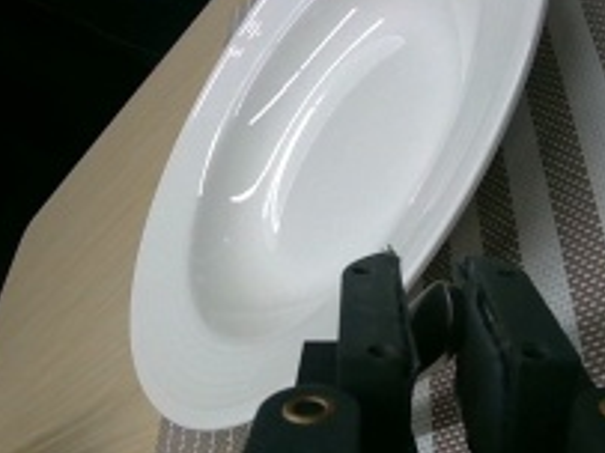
[request] what is distance of the spot at (x=120, y=219) to the camera
(Unit: centimeters) Digits only.
[reply] 49.3
[request] From this vantage point, how far off is the spot at (x=493, y=19), in centimeters? Digits only.
[reply] 16.6
[request] Can you tell if the spot at (x=31, y=296) is closer to the camera than the spot at (x=108, y=266)? (Y/N)
[reply] N
